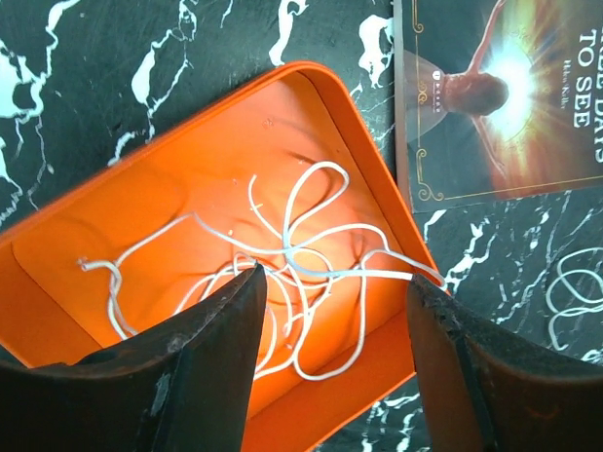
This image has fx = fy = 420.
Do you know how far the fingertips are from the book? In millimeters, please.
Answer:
209 mm.
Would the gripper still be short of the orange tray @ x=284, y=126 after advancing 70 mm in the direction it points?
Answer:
Yes.
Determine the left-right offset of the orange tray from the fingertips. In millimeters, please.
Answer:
Left: 29 mm.
